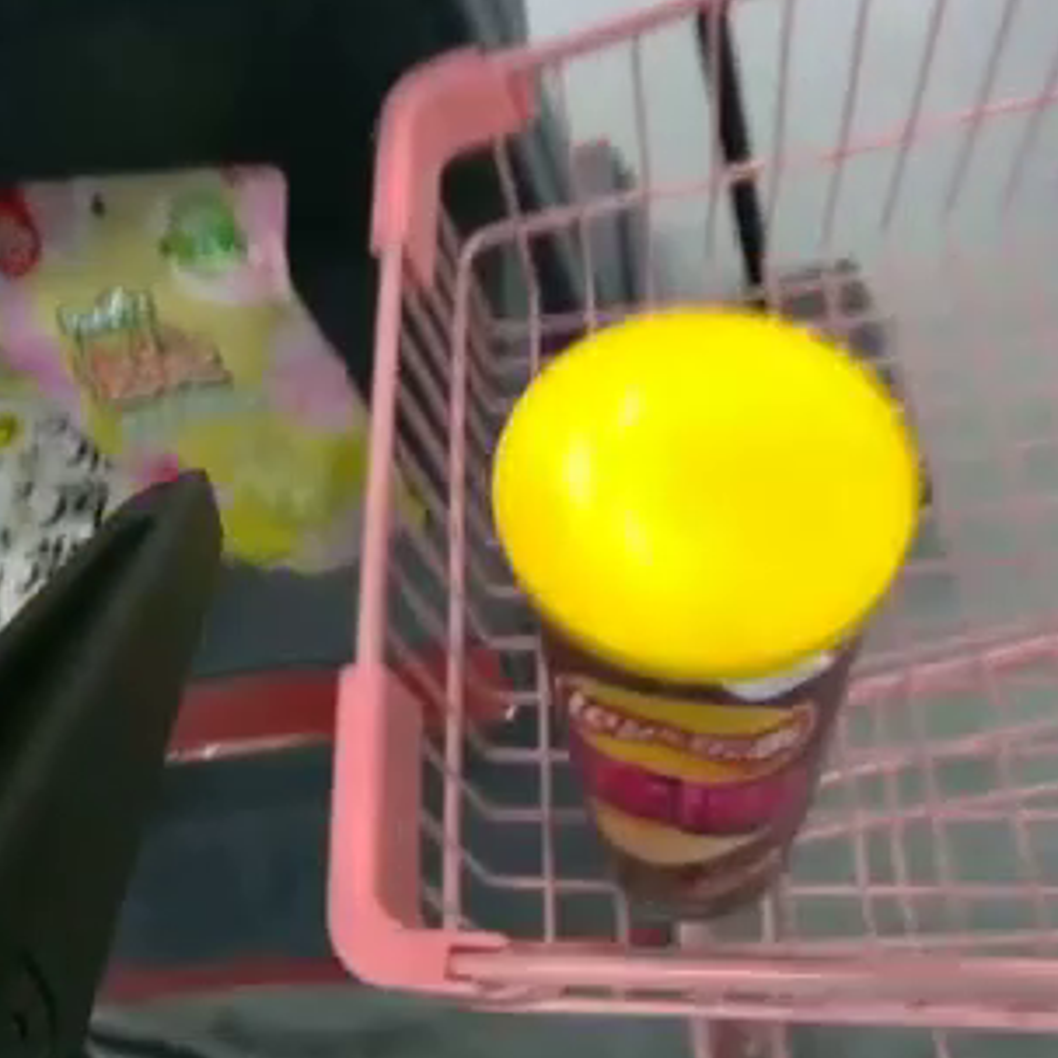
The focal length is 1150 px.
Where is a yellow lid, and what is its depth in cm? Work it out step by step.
Pixel: (703, 466)
Edges: (494, 494), (916, 494)
Apparent size = 916 − 494 = 422 px
Real size ≈ 6.5 cm
Depth = focal length × real size ÷ apparent size = 1150 × 6.5 ÷ 422 = 17.7 cm
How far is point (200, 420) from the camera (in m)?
0.502
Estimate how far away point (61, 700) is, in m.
0.087
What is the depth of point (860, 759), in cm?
92.4
